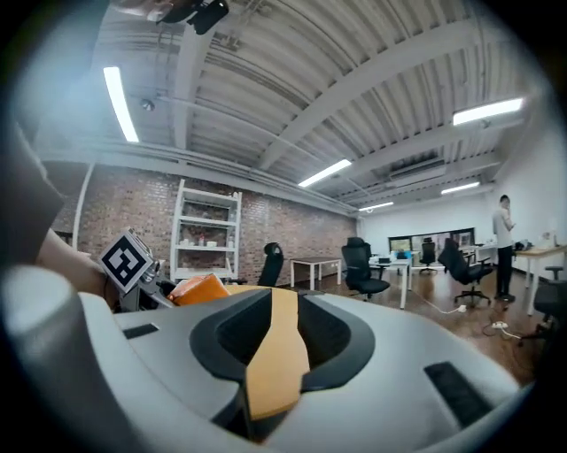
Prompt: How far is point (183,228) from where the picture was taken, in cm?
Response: roughly 212 centimeters

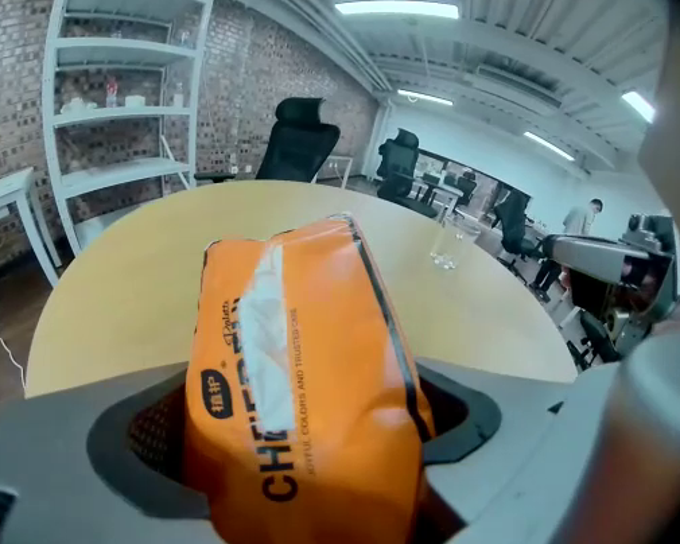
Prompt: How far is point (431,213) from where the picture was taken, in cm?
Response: roughly 195 centimeters

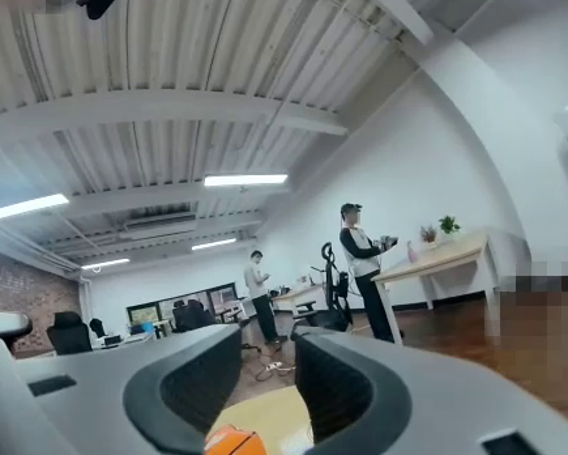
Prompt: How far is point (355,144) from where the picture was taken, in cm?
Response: roughly 272 centimeters

